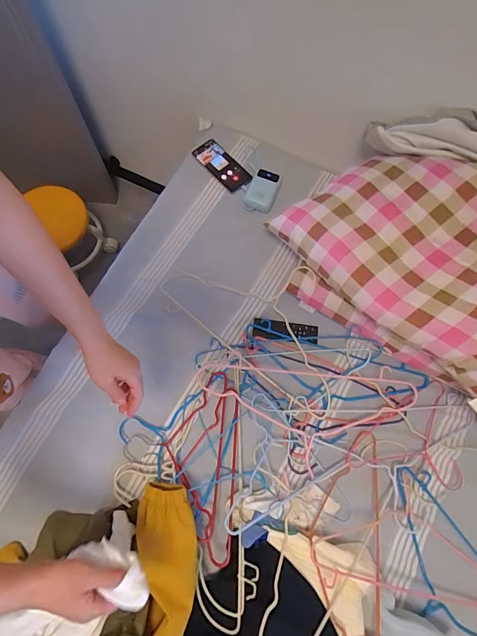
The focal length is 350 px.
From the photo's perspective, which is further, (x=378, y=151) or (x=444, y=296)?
(x=378, y=151)

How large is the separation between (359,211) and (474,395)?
0.384m

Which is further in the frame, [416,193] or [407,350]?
[407,350]

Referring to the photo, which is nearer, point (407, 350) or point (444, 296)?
point (444, 296)

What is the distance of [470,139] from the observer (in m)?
0.620

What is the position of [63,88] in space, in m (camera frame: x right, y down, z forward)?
(-0.439, -0.575, 0.829)

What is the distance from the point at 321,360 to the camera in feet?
2.454

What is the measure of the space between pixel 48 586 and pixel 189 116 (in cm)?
102.1

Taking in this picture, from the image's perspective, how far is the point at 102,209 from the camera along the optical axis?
50.19 inches

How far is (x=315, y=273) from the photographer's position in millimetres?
708

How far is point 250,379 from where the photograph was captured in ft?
2.364

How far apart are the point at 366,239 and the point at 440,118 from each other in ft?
0.805

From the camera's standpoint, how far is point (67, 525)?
2.057 feet

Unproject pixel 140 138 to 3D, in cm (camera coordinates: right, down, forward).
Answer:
(-32.1, -58.9, 110.2)

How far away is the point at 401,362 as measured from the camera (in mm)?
728

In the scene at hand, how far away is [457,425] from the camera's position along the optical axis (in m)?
0.705

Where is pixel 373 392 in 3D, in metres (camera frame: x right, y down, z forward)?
(0.275, 0.151, 0.726)

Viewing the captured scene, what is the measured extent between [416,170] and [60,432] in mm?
848

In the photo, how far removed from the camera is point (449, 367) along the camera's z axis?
2.040ft

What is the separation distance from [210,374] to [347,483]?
0.329 m

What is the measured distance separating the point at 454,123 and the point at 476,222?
0.593 ft

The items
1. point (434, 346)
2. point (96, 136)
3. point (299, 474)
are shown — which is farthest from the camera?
point (96, 136)

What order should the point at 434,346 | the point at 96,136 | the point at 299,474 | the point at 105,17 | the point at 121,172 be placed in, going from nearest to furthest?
1. the point at 434,346
2. the point at 299,474
3. the point at 105,17
4. the point at 96,136
5. the point at 121,172
